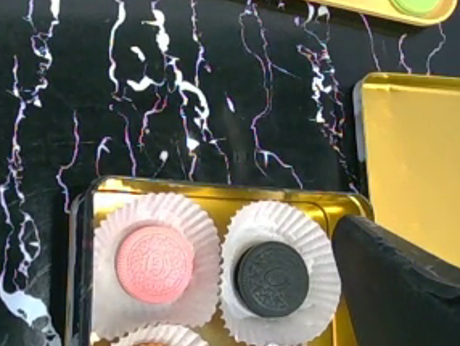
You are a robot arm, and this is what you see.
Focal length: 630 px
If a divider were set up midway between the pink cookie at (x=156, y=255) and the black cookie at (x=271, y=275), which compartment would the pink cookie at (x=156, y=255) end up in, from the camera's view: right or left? left
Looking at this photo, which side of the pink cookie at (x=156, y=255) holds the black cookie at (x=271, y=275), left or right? right
